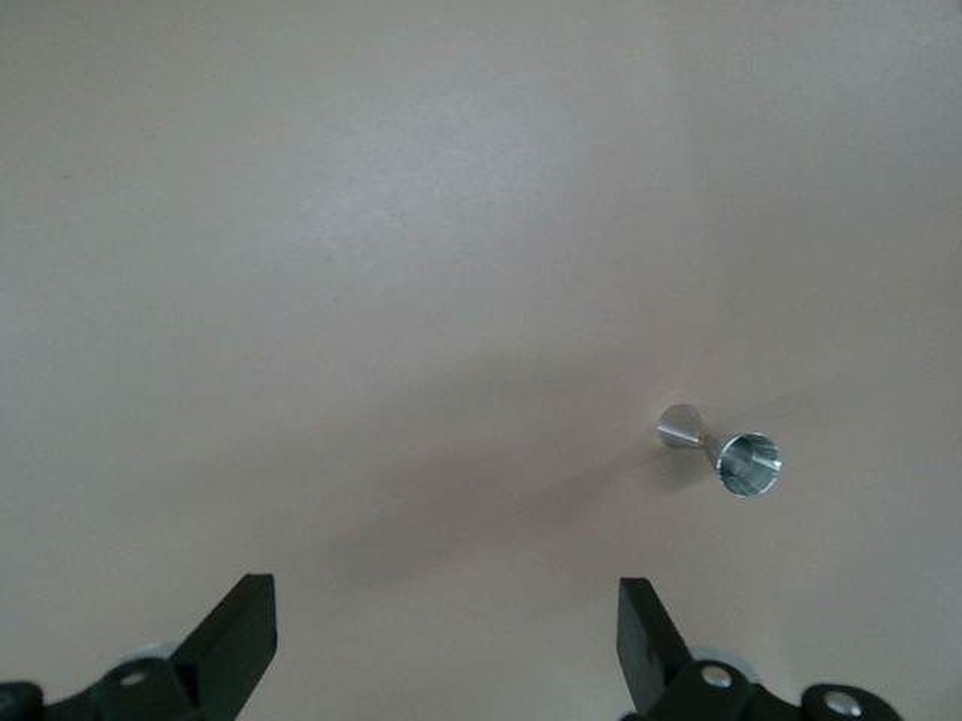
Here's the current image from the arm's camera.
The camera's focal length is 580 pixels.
**Question:** What's the camera's distance to the steel hourglass-shaped jigger (centimetres)?
**Answer:** 43.3

**Question:** How much left-right adjustment before the fingers are lined up with the steel hourglass-shaped jigger (centimetres)? Positive means right.
**Answer:** +20.4

